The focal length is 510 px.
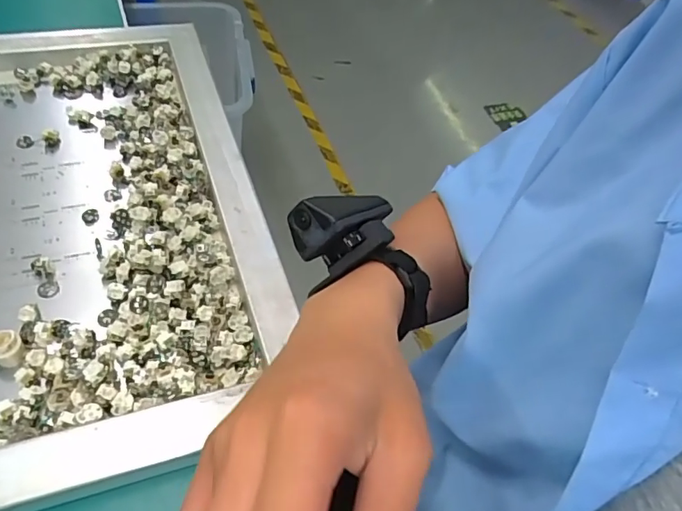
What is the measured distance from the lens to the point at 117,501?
0.320 meters

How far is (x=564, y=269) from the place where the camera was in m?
0.249

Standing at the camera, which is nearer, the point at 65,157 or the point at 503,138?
the point at 503,138

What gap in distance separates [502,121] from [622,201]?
70.91 inches

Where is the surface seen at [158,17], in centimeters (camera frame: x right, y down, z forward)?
(-50.5, -65.9, 139.5)

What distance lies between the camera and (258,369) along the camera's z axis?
0.377m

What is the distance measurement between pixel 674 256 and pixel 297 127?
1.685 meters

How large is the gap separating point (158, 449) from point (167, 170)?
0.251m

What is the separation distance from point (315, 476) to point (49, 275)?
0.343 meters

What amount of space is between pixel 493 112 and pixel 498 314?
178.9cm

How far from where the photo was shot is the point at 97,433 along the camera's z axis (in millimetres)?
318

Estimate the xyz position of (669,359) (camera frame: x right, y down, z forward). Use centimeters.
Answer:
(11.9, 3.8, 19.5)

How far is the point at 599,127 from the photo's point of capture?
25.4cm

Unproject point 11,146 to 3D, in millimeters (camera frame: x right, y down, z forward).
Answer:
(-329, -108, 494)

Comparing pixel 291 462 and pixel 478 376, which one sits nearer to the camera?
pixel 291 462

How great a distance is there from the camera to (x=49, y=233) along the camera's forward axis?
435mm

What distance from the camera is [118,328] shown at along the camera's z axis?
37.6 centimetres

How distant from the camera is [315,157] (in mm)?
1776

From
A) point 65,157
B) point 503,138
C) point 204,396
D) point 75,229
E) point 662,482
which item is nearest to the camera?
point 662,482

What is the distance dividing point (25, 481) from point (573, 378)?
31.1 cm

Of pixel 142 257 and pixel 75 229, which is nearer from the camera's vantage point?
pixel 142 257

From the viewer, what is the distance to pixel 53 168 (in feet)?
1.584

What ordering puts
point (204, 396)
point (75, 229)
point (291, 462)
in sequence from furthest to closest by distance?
point (75, 229)
point (204, 396)
point (291, 462)
